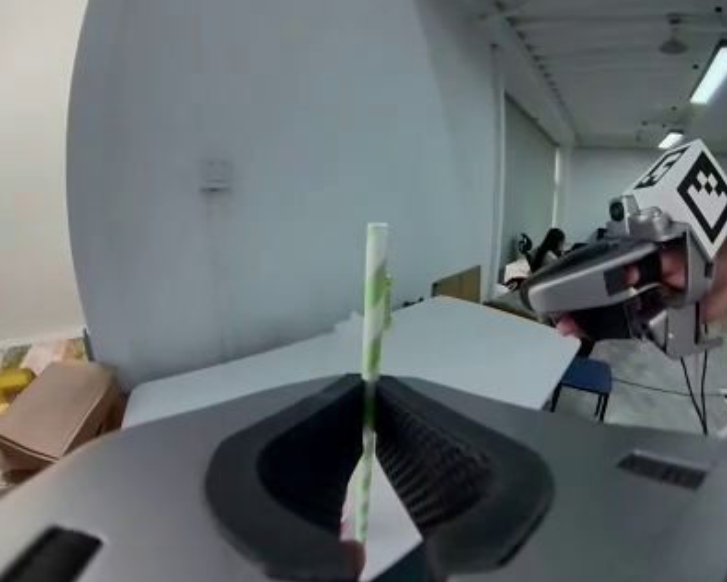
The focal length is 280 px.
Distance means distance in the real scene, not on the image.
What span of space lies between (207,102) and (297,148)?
11.72 inches

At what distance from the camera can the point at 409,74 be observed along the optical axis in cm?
101.4

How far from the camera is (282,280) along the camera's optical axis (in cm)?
86.2

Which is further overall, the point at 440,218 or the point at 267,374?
the point at 440,218

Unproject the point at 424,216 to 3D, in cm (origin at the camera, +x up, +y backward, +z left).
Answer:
(36.3, -130.7, -30.0)

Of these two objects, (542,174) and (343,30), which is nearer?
(343,30)

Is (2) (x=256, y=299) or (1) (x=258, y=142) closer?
(1) (x=258, y=142)

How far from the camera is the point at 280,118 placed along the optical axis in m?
0.711

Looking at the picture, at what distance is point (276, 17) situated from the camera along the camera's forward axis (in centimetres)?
58.3

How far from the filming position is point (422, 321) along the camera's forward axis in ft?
3.176

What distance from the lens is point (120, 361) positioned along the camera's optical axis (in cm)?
57.6

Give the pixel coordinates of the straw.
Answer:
(374,302)

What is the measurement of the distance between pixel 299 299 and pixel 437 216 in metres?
0.868

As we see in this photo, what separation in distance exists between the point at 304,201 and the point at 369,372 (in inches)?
32.22

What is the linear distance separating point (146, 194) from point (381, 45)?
1041 mm

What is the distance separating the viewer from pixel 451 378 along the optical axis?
65.6cm

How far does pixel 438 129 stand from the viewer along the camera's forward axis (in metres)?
1.248

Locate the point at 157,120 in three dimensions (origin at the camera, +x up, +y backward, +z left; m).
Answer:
(0.391, -0.499, 0.503)
